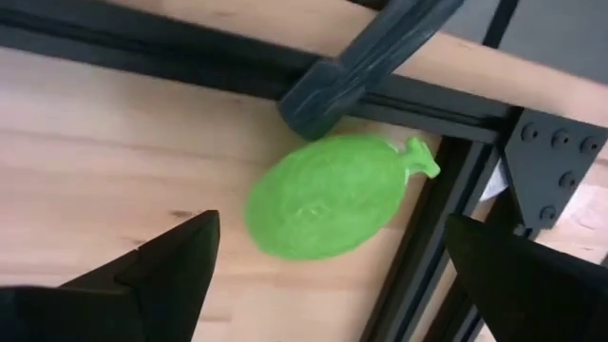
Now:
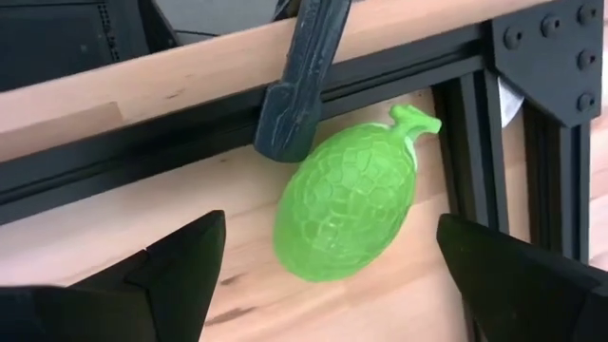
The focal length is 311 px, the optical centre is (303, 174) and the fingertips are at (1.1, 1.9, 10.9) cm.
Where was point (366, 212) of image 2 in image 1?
[348, 215]
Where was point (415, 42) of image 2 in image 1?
[459, 92]
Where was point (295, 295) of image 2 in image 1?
[228, 255]
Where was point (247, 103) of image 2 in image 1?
[292, 62]
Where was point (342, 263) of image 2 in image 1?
[302, 249]
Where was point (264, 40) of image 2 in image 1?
[339, 13]
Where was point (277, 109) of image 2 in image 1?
[317, 84]
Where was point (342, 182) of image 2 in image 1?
[342, 179]
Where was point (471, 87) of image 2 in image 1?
[476, 155]
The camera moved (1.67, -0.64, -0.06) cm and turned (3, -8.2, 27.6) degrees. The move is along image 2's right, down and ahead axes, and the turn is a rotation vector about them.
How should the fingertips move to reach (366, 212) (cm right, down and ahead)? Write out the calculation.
Match in image 1: (348, 215)
Lens distortion: small
With the camera's turn undone = (348, 215) rotated by (-3, 8.2, -27.6) degrees = (412, 195)
Shift in x = 412 - 366 = 46 px
Pixels from centre = 412 - 303 = 109 px
Depth = (focal length * move right - pixels from centre * move ahead) / shift = (311 * 1.67 - 109 * (-0.06)) / 46 = (519.37 - (-6.54)) / 46 = 525.91 / 46 = 11.4 cm
Right of the camera = (x - centre x) * depth / focal length = (366 - 303) * 11.4 / 311 = 2.3 cm
Down from the camera = (y - centre y) * depth / focal length = (212 - 174) * 11.4 / 311 = 1.4 cm
From the fingertips = (right, down, depth) - fingertips = (2.3, 1.4, 11.4) - (1.1, 1.9, 10.9) = (1.2, -0.5, 0.5) cm
Between the fingers? maybe
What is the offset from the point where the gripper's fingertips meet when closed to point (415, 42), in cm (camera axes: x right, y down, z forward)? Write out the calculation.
Match in image 1: (459, 92)
Lens distortion: small
With the camera's turn undone = (459, 92) rotated by (-3, 8.2, -27.6) degrees = (457, 26)
Shift in x = 457 - 415 = 42 px
Pixels from centre = 457 - 303 = 154 px
Depth = (focal length * move right - pixels from centre * move ahead) / shift = (311 * 1.67 - 154 * (-0.06)) / 42 = (519.37 - (-9.24)) / 42 = 528.61 / 42 = 12.6 cm
Right of the camera = (x - centre x) * depth / focal length = (415 - 303) * 12.6 / 311 = 4.5 cm
Down from the camera = (y - centre y) * depth / focal length = (42 - 174) * 12.6 / 311 = -5.3 cm
From the fingertips = (right, down, depth) - fingertips = (4.5, -5.3, 12.6) - (1.1, 1.9, 10.9) = (3.4, -7.2, 1.7) cm
Between the fingers? no
